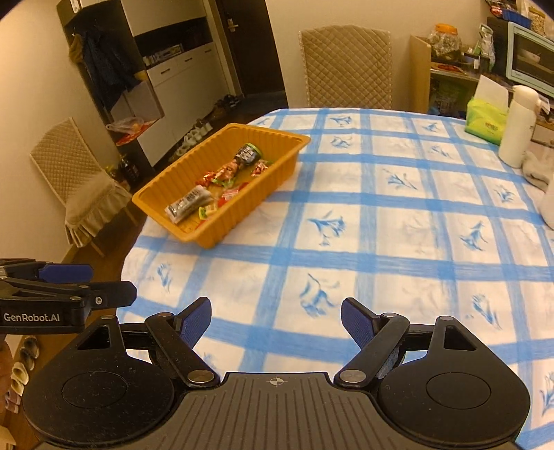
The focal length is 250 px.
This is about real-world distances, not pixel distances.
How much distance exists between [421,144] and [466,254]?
0.286 m

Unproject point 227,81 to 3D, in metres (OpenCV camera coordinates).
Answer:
(-0.609, -1.959, 2.748)

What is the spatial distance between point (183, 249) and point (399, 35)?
137.0 cm

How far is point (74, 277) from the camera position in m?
0.179

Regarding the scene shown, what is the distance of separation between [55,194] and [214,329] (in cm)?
190.2

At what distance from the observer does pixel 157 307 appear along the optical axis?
32.8 centimetres

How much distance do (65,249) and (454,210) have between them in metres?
2.295

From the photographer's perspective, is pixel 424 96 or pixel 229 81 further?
pixel 229 81

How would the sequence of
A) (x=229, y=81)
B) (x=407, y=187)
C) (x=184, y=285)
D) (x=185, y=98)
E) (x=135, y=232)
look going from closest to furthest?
(x=184, y=285)
(x=407, y=187)
(x=135, y=232)
(x=185, y=98)
(x=229, y=81)

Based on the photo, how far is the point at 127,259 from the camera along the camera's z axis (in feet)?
1.330

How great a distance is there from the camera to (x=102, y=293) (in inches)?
5.67

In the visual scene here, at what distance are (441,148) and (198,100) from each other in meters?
2.599

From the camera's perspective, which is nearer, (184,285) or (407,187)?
(184,285)

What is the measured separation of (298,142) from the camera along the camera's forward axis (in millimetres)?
419

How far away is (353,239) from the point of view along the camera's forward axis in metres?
0.338

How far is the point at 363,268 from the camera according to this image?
0.307m

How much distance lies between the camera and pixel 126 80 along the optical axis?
1.596 meters

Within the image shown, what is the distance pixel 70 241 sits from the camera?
1.312 m

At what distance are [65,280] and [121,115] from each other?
2377mm

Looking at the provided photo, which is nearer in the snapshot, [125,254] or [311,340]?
[311,340]

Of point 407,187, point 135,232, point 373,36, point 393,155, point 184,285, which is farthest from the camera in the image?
point 135,232

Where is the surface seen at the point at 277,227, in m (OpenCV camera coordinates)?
(0.001, -0.018, 0.381)

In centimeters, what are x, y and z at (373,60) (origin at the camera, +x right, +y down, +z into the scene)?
(43.7, -81.2, 90.9)
